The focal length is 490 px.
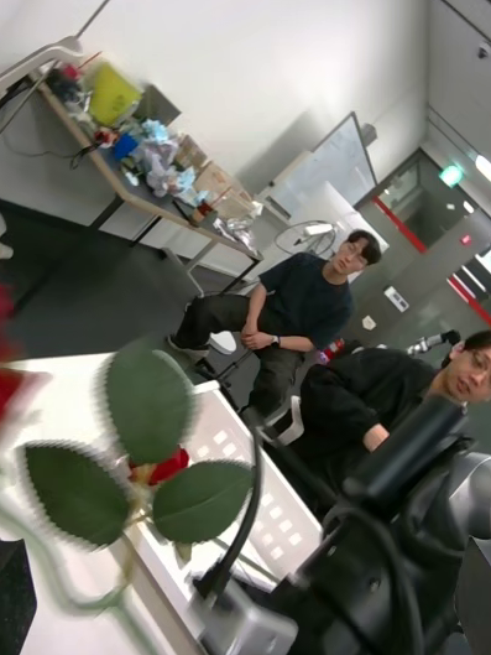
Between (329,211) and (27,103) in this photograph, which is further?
(329,211)

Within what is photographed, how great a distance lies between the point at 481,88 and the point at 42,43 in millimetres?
3635

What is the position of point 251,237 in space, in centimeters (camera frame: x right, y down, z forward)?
(4.4, -65.0, 346.4)

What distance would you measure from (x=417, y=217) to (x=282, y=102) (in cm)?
255.4

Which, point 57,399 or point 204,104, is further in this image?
point 204,104

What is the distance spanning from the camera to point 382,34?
349.4 cm

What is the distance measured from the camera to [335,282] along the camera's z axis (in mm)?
2505

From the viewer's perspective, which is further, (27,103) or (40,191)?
(40,191)

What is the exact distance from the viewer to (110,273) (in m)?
2.976

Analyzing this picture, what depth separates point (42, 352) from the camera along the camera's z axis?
196.0cm

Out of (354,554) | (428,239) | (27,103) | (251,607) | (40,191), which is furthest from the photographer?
(428,239)

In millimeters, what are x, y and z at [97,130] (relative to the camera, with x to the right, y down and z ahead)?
(-622, -826, 1998)

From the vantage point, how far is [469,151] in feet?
16.392

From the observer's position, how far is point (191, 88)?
2.619m

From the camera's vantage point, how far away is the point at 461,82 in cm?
415.6

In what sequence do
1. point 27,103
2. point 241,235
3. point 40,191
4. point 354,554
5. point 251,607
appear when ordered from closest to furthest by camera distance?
point 251,607
point 354,554
point 27,103
point 40,191
point 241,235

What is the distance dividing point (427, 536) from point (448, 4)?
4312 millimetres

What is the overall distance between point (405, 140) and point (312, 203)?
6.627 ft

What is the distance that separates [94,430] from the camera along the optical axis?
696 mm

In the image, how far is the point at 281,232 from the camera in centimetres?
413.1

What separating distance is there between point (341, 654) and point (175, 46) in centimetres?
263.1

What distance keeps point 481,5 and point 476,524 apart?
13.289 feet

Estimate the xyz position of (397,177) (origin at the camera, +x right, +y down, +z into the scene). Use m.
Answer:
(1.694, -1.672, 5.322)
